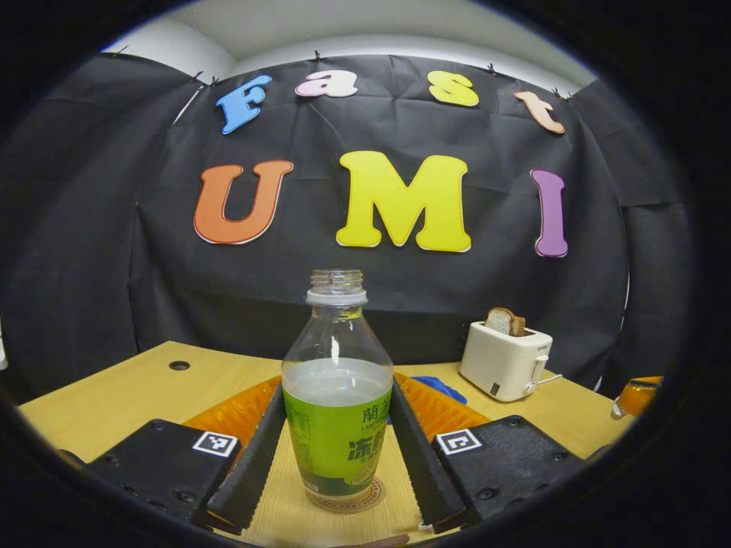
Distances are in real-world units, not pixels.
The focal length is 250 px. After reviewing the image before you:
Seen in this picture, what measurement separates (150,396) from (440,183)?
2.624 feet

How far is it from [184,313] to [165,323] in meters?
0.101

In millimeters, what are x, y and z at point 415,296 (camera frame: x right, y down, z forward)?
(113, 57, 533)

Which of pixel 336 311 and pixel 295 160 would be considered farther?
pixel 295 160

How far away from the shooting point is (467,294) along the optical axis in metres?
0.543

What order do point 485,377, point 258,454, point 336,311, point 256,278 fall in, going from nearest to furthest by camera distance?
point 258,454 → point 336,311 → point 485,377 → point 256,278

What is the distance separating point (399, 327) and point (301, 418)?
1.505 feet

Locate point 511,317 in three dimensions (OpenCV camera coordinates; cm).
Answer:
(31.5, 10.1, 44.1)

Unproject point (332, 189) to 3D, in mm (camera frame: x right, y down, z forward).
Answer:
(-73, -227, 531)

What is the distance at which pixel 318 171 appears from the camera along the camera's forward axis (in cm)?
53.4

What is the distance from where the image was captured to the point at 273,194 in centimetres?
53.1

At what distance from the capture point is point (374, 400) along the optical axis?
98 mm

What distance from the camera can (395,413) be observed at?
0.350 feet

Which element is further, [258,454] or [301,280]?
[301,280]

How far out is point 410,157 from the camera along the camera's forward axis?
531mm

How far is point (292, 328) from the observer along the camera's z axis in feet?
1.741

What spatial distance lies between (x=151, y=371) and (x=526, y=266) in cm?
94.5

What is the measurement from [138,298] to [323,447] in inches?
29.94

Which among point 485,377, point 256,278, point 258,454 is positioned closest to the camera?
point 258,454

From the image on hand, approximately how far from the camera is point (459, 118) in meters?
0.545

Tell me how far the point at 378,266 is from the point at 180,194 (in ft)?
2.002

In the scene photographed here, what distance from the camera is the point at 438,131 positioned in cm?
54.1

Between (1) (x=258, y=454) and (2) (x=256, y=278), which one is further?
(2) (x=256, y=278)
